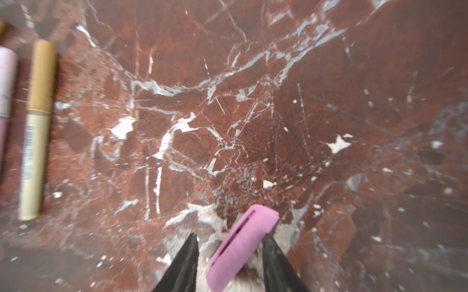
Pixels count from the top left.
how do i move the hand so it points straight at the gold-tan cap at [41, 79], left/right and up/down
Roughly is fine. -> 0.15 m left / 0.07 m up
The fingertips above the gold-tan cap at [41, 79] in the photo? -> no
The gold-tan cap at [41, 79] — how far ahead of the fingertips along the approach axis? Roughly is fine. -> 0.09 m
